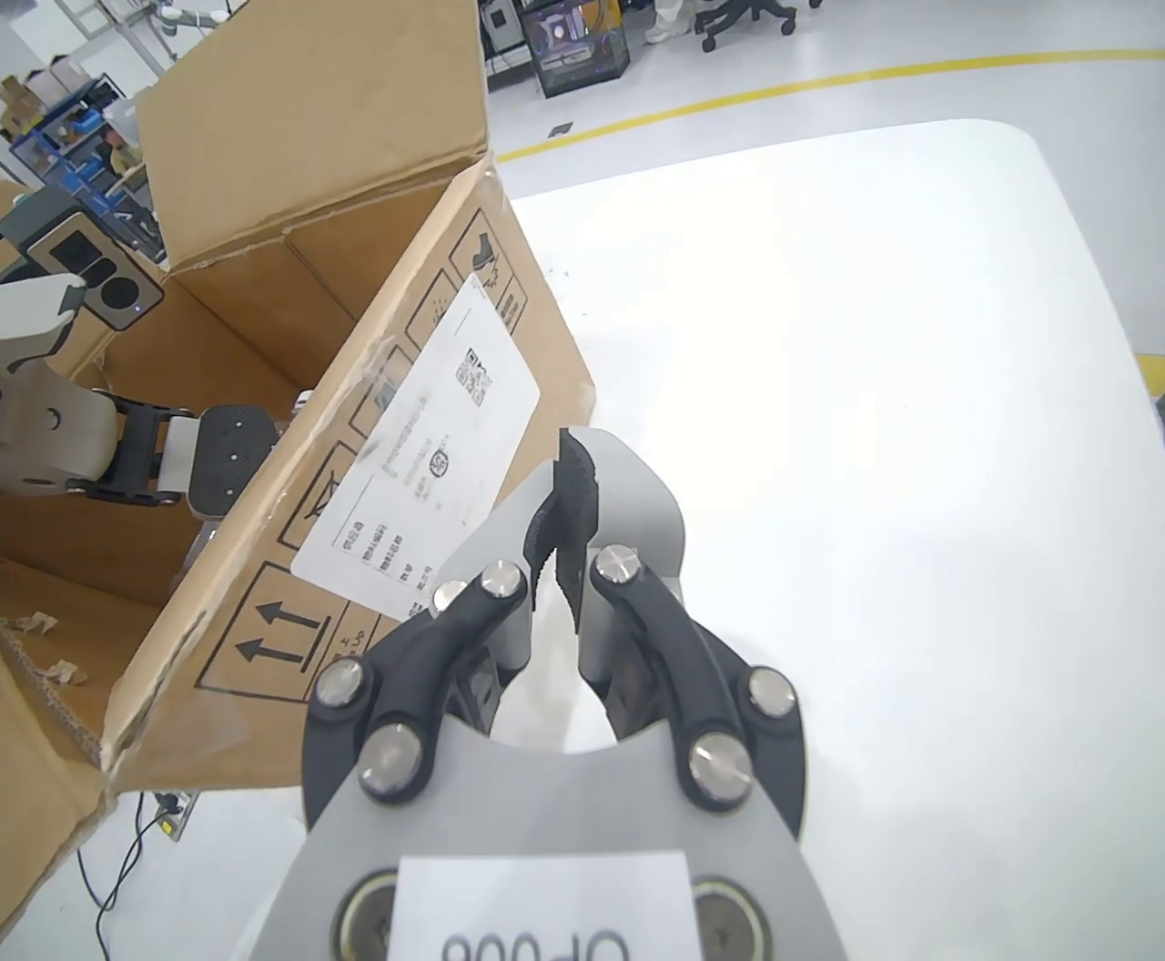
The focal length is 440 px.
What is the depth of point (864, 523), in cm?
20.2
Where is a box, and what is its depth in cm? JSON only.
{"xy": [317, 261], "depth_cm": 25.8}
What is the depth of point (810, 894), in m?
0.045
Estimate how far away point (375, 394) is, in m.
0.141
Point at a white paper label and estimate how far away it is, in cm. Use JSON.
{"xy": [426, 475], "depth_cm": 16.4}
